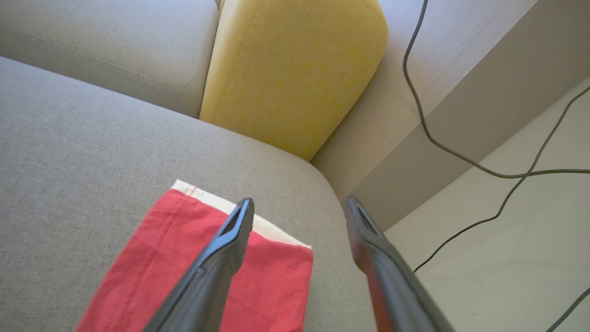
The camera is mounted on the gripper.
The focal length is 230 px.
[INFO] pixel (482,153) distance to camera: 482 mm
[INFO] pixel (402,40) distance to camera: 501 mm
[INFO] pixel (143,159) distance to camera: 289 mm
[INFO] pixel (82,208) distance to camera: 209 mm
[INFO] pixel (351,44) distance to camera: 434 mm
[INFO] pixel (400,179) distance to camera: 510 mm
